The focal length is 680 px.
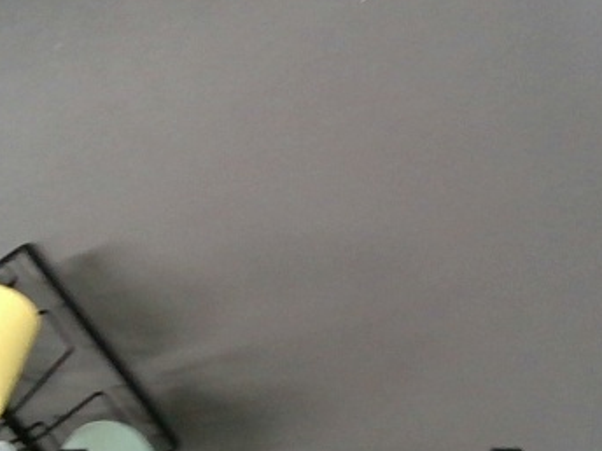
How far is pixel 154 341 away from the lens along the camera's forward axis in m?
0.58

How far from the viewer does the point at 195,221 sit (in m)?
0.54

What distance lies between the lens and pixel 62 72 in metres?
0.52

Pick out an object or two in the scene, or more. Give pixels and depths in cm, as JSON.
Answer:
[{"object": "holder", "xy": [97, 353], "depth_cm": 59.3}]

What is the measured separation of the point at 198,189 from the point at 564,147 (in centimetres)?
27.6

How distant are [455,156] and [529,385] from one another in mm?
199

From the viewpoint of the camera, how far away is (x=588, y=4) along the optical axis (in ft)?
1.48

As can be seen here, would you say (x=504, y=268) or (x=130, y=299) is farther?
(x=130, y=299)

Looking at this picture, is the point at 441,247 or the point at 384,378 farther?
the point at 384,378

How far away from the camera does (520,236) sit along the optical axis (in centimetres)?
50.5

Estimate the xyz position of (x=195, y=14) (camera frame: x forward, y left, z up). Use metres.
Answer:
(0.494, 0.076, 0.153)

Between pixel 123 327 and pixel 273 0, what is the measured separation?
29.7cm

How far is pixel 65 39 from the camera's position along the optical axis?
515mm

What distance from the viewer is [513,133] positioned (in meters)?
0.48

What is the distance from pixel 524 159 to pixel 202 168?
0.794 ft

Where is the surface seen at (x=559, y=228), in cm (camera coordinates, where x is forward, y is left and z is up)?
(49.9, -19.3, -0.2)

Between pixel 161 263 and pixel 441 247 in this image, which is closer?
pixel 441 247

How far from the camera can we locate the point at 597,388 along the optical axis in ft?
1.75
